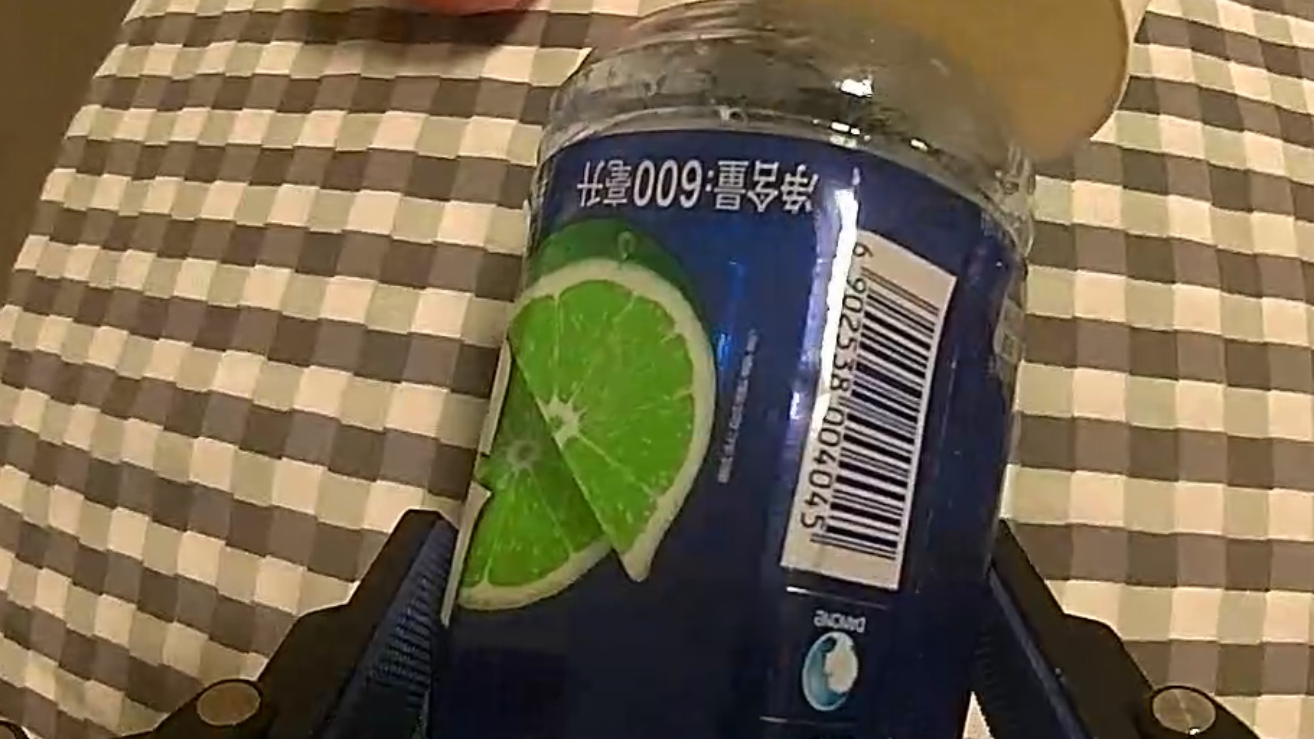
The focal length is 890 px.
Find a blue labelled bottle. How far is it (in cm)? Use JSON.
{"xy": [694, 726], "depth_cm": 7.5}
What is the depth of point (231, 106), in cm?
18.4
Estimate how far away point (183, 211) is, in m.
0.175
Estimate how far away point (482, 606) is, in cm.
8.6
